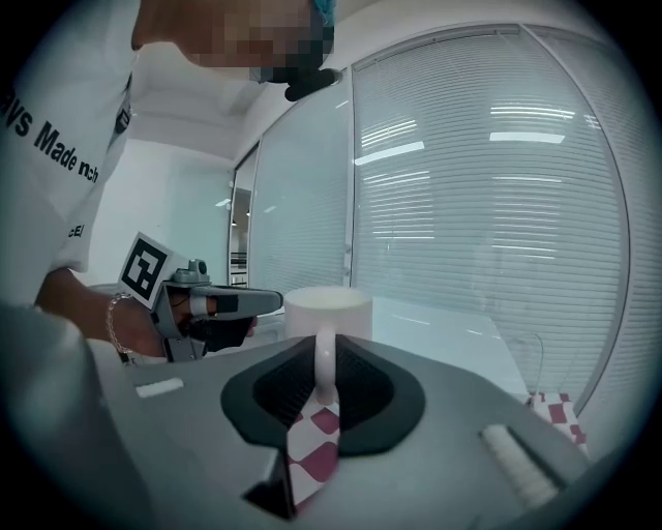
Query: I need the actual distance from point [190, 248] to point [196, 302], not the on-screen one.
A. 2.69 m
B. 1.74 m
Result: A
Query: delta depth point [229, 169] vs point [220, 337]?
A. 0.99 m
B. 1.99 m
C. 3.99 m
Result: B
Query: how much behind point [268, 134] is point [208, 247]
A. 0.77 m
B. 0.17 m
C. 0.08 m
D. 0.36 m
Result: A
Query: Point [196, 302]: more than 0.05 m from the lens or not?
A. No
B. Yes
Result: B
